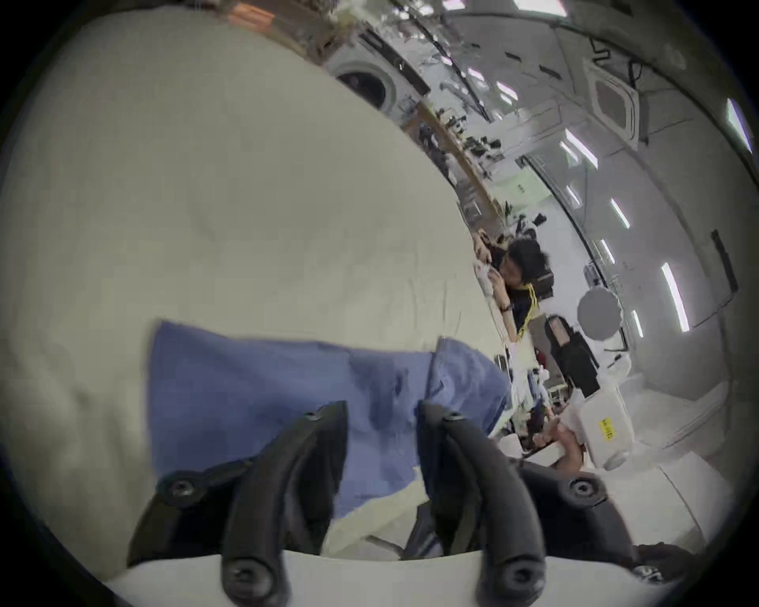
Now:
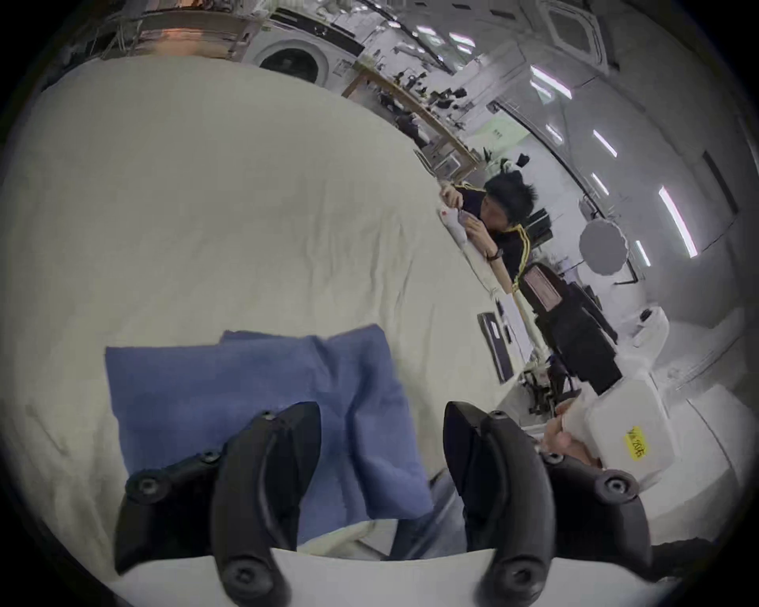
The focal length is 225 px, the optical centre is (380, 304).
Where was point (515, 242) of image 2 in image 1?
[524, 299]
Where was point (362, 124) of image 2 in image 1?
[425, 171]
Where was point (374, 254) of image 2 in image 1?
[443, 295]
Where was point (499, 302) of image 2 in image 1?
[507, 349]
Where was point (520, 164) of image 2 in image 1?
[536, 222]
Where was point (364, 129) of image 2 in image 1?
[427, 178]
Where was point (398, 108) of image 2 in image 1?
[433, 144]
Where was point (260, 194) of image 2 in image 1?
[384, 230]
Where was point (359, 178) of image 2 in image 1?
[431, 229]
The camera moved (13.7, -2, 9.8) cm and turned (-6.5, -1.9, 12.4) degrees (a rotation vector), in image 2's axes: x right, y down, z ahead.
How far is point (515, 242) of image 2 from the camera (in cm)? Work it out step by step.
Same point in image 1: (524, 299)
Lens distortion: too large to triangulate
Depth ≈ 86.2 cm
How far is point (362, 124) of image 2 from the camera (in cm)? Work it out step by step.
Same point in image 1: (425, 171)
Lens distortion: too large to triangulate
Depth ≈ 61.0 cm
